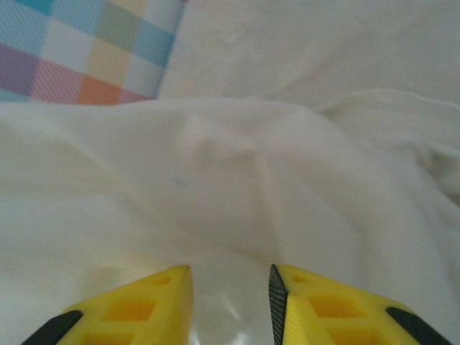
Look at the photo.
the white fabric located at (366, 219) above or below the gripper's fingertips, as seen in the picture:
above
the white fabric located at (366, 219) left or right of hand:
right
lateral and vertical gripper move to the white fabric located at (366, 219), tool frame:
right 0.100 m; down 0.047 m
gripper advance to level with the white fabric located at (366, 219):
0.100 m
